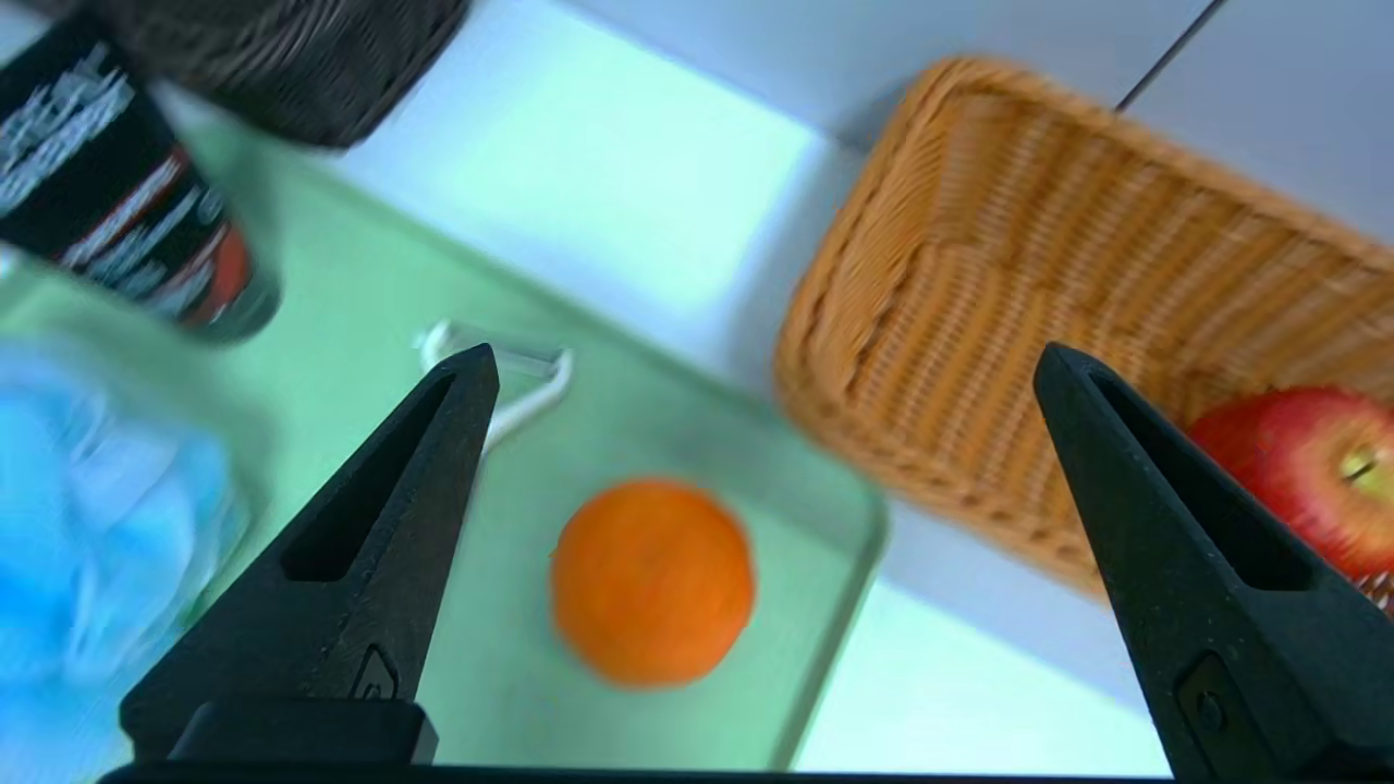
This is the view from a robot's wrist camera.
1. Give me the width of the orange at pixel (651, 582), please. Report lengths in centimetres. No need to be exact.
7 cm
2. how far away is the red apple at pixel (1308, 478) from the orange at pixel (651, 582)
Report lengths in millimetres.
240 mm
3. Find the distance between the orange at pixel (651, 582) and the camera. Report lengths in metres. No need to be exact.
0.22 m
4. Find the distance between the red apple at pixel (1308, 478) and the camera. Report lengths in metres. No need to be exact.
0.25 m
